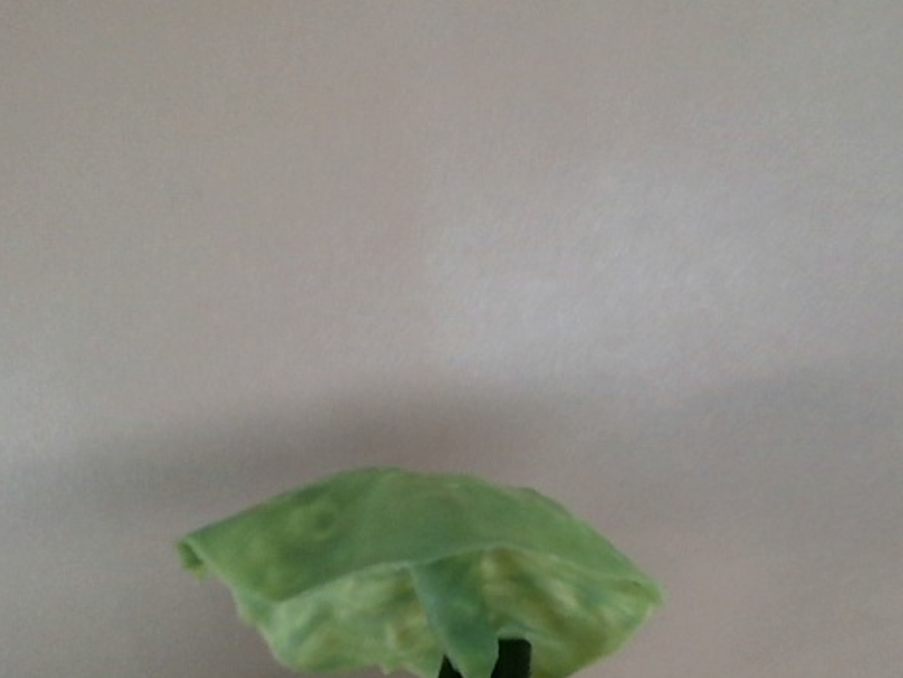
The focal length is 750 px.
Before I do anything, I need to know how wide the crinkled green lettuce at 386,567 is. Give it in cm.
Looks like 4.2 centimetres.
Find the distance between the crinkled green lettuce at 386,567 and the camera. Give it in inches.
I'd say 5.4 inches.
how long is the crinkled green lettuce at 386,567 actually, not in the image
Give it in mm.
around 92 millimetres
